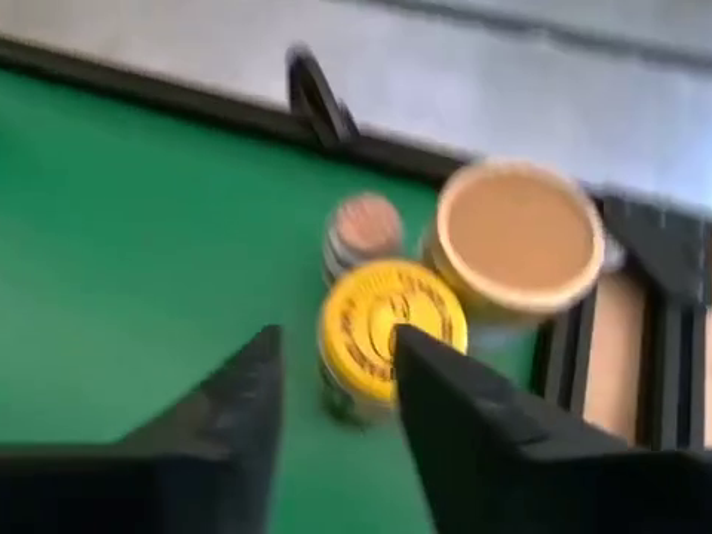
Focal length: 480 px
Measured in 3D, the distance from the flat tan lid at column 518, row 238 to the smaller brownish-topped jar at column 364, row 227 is 8cm.
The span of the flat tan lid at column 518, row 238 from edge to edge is 6cm.
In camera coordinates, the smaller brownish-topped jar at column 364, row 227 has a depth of 23cm.
